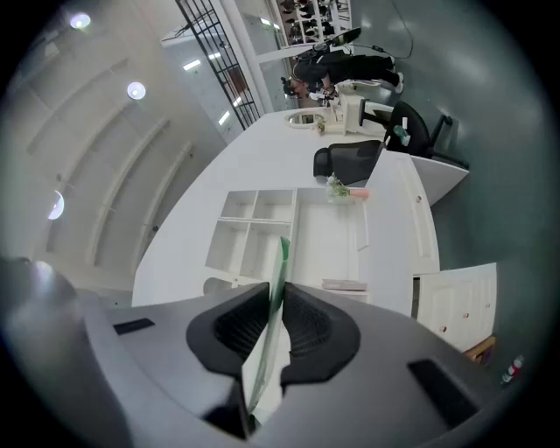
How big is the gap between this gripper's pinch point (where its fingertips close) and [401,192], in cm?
68.8

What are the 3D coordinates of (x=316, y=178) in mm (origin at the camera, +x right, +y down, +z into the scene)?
(373, -430, 1274)

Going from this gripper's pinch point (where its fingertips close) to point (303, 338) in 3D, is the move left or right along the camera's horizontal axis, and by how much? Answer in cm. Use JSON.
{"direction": "right", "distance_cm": 2.4}

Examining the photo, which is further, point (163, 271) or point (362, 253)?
point (163, 271)

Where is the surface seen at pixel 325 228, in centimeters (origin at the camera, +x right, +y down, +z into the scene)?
(39.7, 6.3, 109.2)

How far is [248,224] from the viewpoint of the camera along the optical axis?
3.397ft

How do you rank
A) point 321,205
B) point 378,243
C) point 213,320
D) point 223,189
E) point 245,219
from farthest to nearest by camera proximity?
point 223,189
point 321,205
point 245,219
point 378,243
point 213,320

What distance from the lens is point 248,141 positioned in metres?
1.963

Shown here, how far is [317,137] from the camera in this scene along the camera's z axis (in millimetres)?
1544

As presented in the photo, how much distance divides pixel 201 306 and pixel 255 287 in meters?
0.043

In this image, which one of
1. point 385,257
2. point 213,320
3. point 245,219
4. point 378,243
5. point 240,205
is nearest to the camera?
point 213,320

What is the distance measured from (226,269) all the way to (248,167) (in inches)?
49.42

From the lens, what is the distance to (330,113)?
1541 millimetres

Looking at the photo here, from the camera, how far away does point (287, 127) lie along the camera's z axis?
1838 millimetres

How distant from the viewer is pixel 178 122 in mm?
3421

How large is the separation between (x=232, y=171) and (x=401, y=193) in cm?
181.1

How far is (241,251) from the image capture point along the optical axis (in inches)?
46.21

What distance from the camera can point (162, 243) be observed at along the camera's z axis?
5.022ft

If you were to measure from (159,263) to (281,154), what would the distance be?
219.9 cm

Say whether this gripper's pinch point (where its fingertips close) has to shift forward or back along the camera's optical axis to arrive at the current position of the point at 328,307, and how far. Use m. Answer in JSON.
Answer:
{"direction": "back", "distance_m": 0.038}

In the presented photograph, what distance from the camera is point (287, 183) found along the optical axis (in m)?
1.341

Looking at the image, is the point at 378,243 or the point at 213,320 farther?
the point at 378,243

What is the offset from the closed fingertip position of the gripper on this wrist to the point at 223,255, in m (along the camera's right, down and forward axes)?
(-0.510, 0.267, 1.044)

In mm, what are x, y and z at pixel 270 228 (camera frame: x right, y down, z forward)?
(-70, 60, 1074)

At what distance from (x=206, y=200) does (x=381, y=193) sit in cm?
181.7

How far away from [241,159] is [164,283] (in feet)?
6.415
